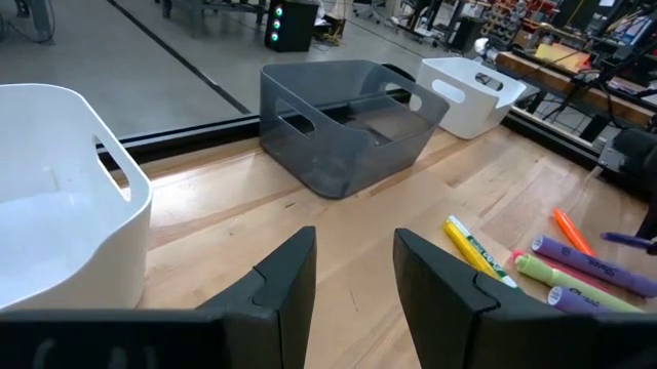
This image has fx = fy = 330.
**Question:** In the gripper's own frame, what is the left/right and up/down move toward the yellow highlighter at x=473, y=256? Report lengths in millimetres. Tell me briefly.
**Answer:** It's 120 millimetres right and 108 millimetres down.

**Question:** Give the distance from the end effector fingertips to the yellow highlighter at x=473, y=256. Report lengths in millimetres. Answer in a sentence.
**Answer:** The gap between the jaw tips and the yellow highlighter at x=473, y=256 is about 232 millimetres.

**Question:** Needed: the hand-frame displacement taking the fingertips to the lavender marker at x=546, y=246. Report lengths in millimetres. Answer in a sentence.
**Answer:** The fingertips will meet the lavender marker at x=546, y=246 after a gripper-frame move of 209 millimetres right, 116 millimetres down and 199 millimetres forward.

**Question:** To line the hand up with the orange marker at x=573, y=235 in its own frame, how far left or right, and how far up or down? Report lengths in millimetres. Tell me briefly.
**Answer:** Go 267 millimetres right and 125 millimetres down.

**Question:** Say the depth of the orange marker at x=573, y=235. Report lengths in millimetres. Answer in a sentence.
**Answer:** The image puts the orange marker at x=573, y=235 at a depth of 377 millimetres.

